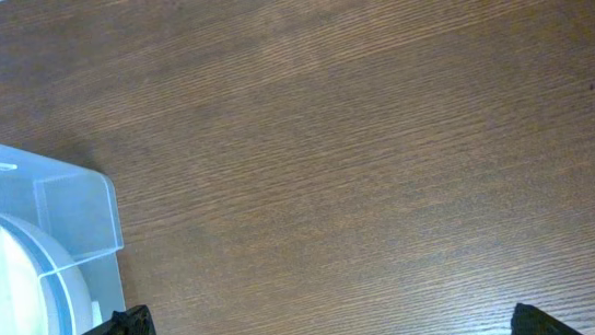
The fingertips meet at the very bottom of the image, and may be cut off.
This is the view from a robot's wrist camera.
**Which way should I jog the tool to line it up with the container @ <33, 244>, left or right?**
left

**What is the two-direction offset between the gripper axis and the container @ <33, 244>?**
left 0.226 m, then down 0.076 m

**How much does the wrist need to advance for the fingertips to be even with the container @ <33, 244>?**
approx. 0.158 m

